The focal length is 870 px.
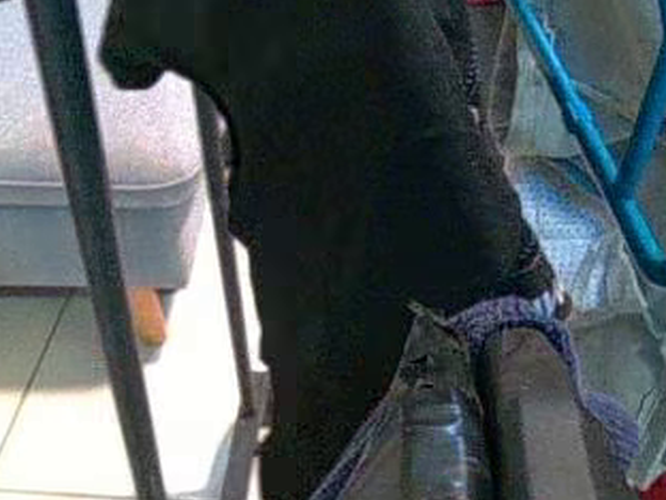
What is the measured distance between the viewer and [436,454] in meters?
0.078

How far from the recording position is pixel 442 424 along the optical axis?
82 millimetres

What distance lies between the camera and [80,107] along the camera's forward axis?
1.113 feet

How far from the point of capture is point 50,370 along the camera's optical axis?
1051 millimetres

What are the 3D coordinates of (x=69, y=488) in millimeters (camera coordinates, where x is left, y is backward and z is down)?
(283, -938, 255)

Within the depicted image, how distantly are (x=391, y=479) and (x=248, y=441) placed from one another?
30.94 inches

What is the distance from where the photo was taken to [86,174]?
365 mm

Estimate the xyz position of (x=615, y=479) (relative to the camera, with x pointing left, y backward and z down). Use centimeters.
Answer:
(-2.5, -7.5, 2.0)

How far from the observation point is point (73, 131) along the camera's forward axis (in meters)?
0.350

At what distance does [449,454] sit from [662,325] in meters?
0.236

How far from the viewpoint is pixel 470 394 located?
0.289 feet

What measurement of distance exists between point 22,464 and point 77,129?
712mm

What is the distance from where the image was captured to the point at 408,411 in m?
0.086

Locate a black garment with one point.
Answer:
(304,60)
